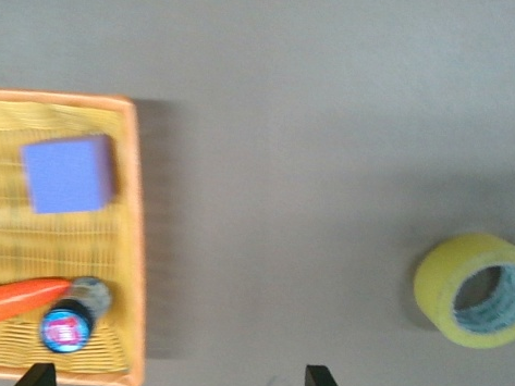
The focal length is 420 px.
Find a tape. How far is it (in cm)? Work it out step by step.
Pixel: (498, 321)
Opposite edges: (454, 341), (506, 241)
Size in pixels = sqrt((506 - 454)^2 + (341 - 241)^2) = 113 px
Real size: about 11.2 cm
Distance = focal length * real size / size in pixels = 420 * 11.2 / 113 = 41.6 cm
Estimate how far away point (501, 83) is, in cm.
39.3
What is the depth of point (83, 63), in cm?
39.5
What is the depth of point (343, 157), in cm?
41.7
